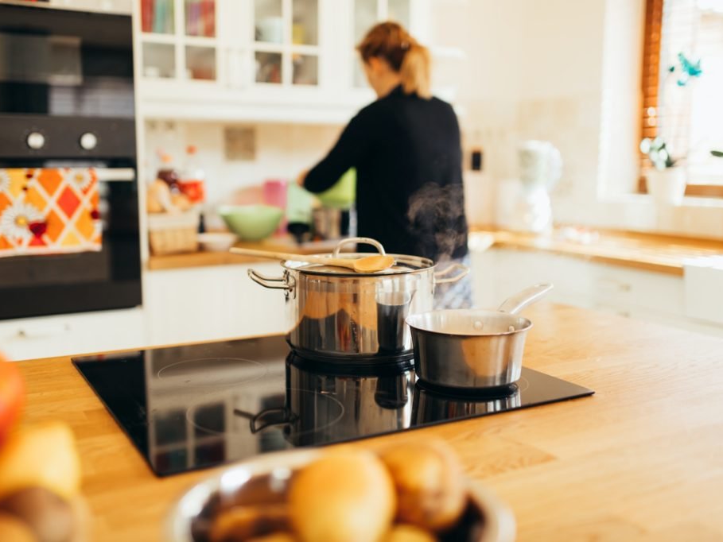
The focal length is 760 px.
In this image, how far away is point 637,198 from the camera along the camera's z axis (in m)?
3.26

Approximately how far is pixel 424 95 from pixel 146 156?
127 cm

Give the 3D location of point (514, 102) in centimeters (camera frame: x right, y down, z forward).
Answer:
(73, -81, 368)

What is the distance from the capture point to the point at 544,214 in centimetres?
326

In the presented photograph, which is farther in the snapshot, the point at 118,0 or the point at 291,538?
the point at 118,0

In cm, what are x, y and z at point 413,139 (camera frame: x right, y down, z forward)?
(15, -38, 221)

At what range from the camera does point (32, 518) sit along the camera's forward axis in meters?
0.44

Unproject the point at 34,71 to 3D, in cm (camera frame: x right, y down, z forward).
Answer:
(-95, -58, 219)

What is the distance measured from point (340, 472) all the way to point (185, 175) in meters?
2.68

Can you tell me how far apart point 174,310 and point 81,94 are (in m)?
0.75

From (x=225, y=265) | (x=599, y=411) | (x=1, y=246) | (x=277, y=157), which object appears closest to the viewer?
(x=599, y=411)

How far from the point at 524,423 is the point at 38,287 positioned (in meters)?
1.79

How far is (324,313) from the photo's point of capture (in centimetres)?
107

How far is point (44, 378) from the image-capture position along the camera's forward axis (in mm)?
1052

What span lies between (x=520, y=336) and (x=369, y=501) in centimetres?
54

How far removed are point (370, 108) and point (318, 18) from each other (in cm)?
84

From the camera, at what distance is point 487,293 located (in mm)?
3117

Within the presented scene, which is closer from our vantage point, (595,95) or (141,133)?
(141,133)

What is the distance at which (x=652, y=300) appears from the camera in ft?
8.10

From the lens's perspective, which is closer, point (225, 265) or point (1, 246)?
point (1, 246)

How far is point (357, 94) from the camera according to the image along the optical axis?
296cm

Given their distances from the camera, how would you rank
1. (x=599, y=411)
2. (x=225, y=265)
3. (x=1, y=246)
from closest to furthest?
(x=599, y=411) → (x=1, y=246) → (x=225, y=265)

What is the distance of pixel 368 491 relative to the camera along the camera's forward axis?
464 millimetres
